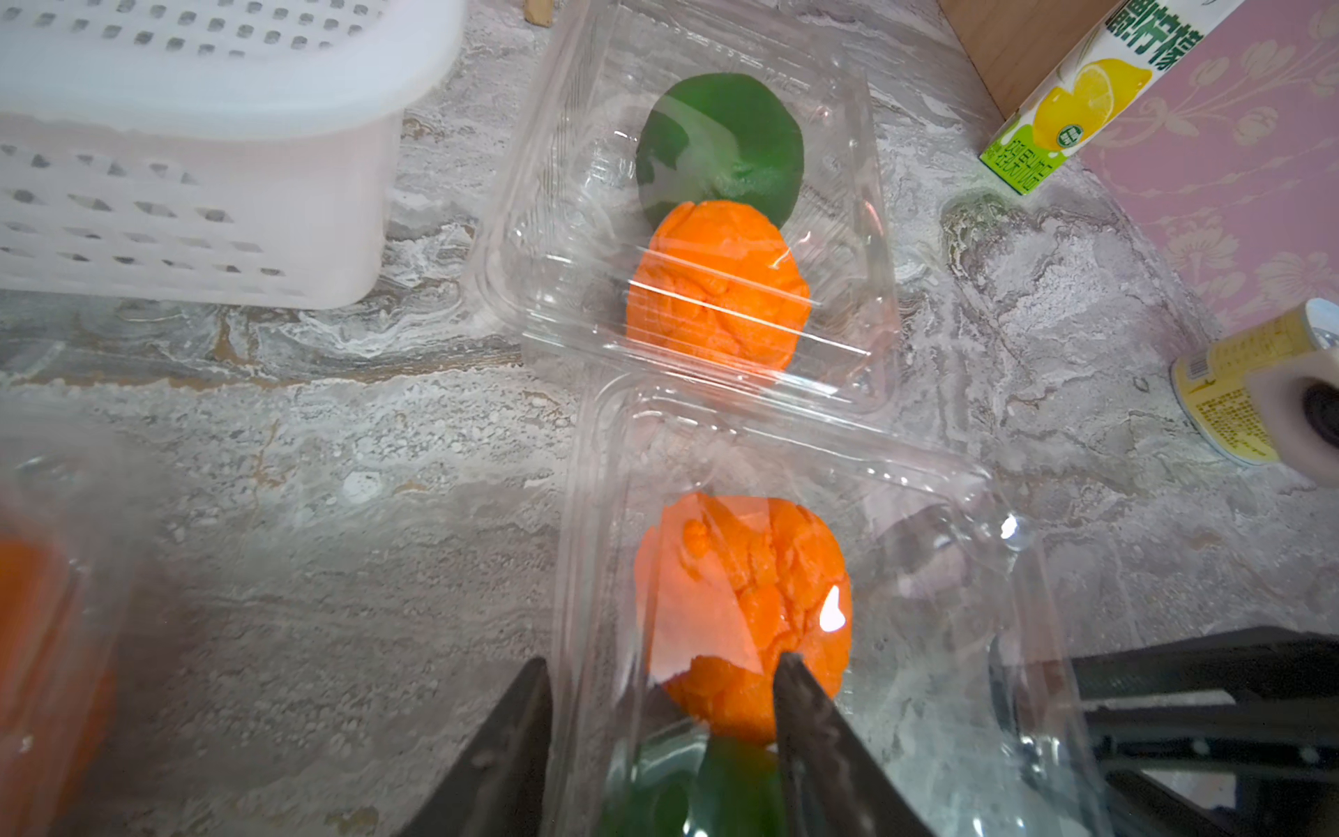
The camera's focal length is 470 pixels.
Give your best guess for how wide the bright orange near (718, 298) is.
6.6 cm
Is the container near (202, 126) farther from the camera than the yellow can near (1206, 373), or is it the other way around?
The yellow can
